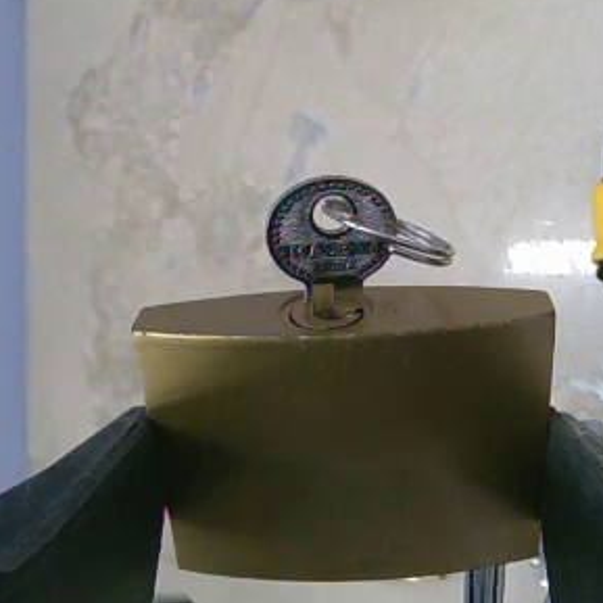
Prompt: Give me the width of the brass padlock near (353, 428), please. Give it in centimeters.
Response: My estimate is 6.6 centimeters.

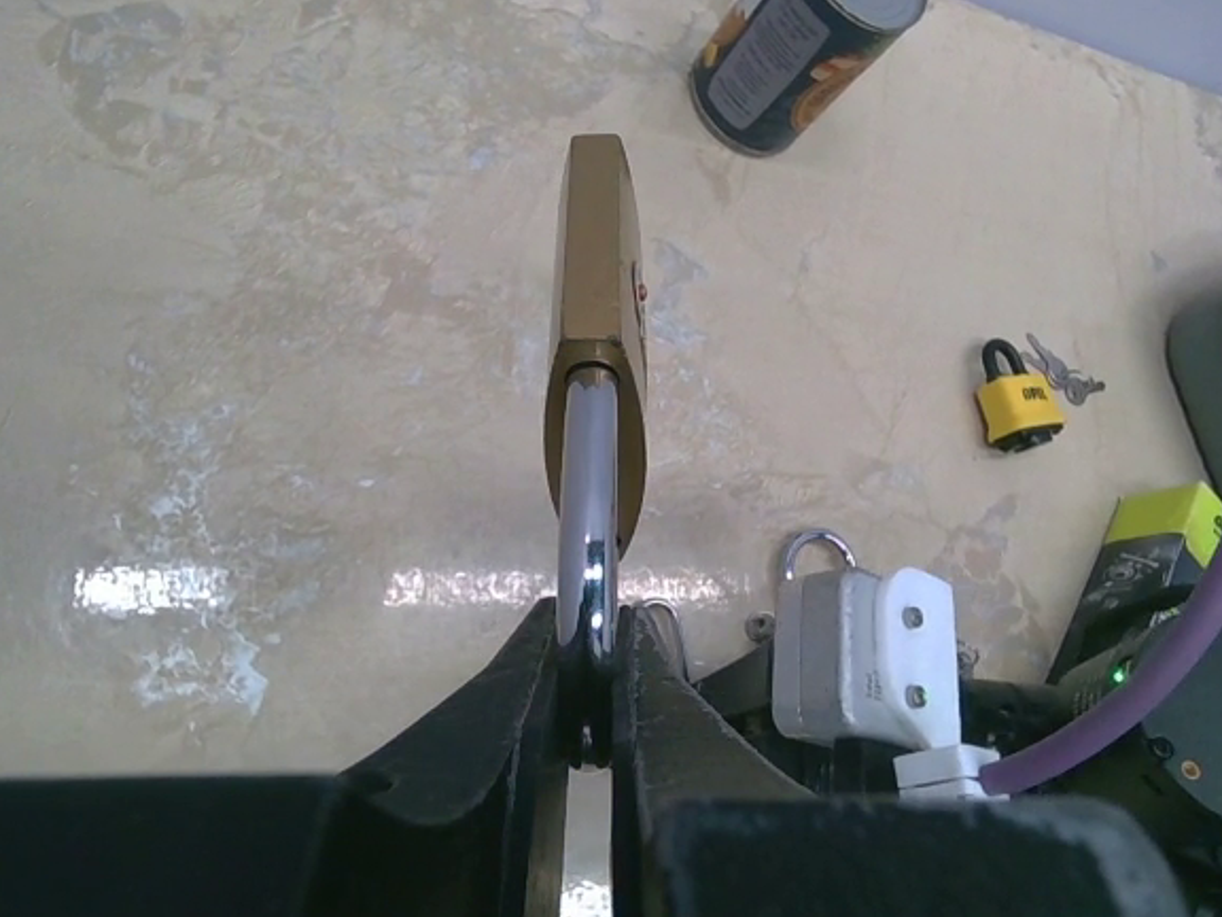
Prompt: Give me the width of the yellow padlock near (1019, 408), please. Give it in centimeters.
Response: My estimate is 4.4 centimeters.

